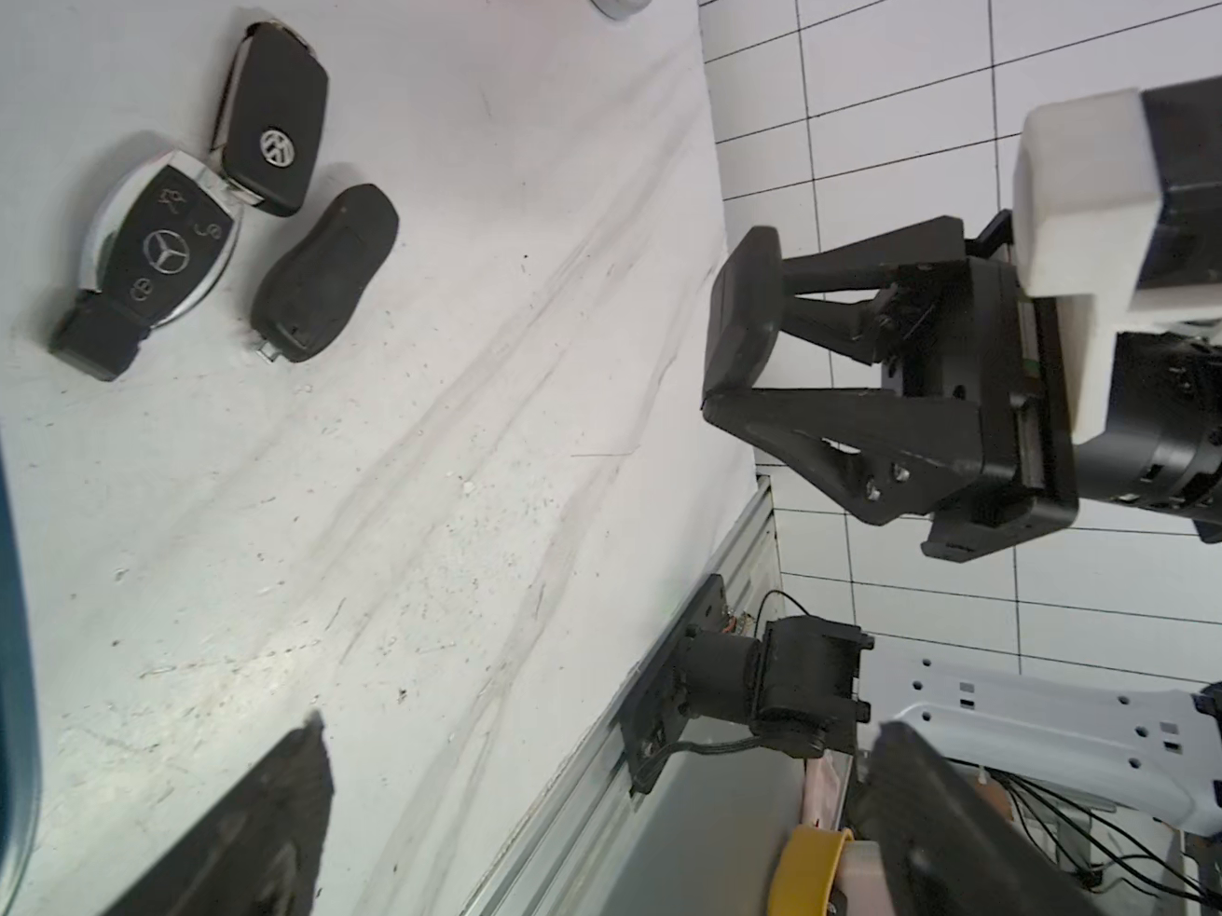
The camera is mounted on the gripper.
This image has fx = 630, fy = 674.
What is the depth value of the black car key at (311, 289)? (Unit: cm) 25.6
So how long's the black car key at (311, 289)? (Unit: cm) 8.5
